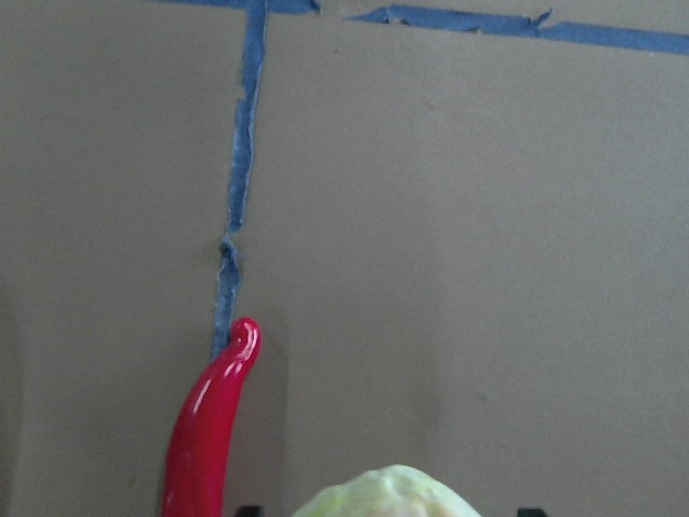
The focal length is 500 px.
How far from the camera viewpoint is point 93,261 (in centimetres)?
20.3

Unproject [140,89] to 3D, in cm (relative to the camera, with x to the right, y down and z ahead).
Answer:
(-8.9, -7.2, 21.5)

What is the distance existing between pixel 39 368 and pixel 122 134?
0.332ft

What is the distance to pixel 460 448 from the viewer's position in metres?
0.203

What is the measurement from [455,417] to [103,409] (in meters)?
0.141

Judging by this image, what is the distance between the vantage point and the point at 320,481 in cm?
19.7

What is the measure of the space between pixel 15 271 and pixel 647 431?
0.270 metres

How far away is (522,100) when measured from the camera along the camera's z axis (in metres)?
0.227

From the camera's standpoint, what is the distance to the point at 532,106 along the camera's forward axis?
8.94 inches

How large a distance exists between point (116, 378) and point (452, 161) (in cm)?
16.7

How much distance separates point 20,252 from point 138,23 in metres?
0.111

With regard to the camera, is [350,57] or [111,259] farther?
[350,57]

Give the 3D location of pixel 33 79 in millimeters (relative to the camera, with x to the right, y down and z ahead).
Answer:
(-134, -76, 213)

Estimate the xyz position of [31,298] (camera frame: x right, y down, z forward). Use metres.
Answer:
(-0.126, 0.017, 0.200)

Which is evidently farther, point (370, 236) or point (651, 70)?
point (651, 70)

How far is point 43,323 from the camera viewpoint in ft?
0.652

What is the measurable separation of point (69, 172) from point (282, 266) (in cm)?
9.7

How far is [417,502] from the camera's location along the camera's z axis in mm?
157

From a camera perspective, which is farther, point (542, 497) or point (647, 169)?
point (647, 169)

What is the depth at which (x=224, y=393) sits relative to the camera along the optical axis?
188mm

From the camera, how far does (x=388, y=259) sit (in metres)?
0.212
